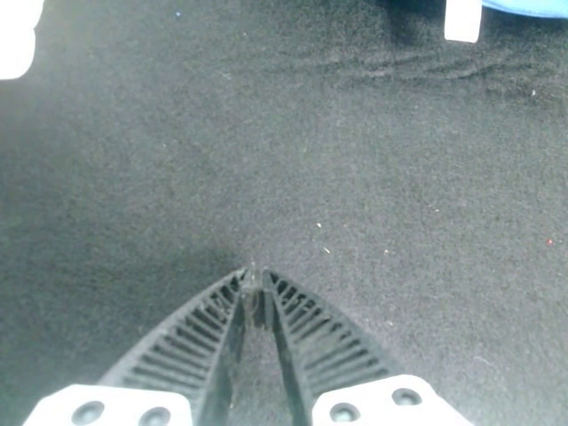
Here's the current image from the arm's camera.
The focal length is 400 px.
The estimated depth of the spot at (149, 226) from the camera is 150mm.
Measured in 3D, the distance from the spot at (90, 318) to the black cloth at (293, 141) is 100mm.
The black cloth at (293, 141) lies at roughly 165mm from the camera.
The camera is separated from the spot at (533, 282) by 167mm.
